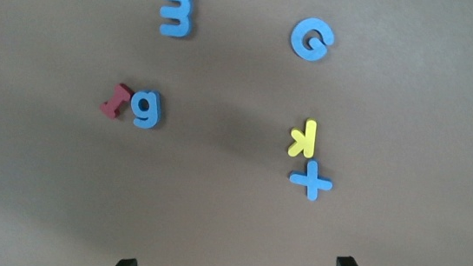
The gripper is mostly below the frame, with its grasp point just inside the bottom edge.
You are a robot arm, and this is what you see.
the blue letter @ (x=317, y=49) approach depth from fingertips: 11.3 centimetres
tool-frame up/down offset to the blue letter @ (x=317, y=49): 11.8 centimetres up
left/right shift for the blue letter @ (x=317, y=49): 5.6 centimetres right
